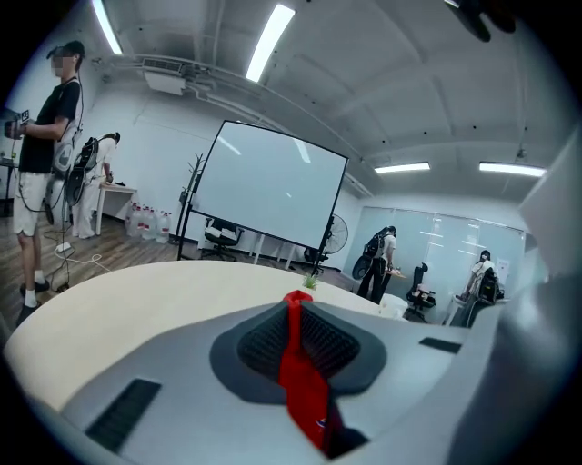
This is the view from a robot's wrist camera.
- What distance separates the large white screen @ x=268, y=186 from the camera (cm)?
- Around 107.0 centimeters.
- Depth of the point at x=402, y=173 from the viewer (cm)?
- Estimated at 315.3 centimeters.
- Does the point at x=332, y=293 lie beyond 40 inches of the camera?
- No.
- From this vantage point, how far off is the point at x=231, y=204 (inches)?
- 41.7 inches, roughly.
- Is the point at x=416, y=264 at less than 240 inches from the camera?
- Yes.
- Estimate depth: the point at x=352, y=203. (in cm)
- Somewhere near 417.5 centimeters.
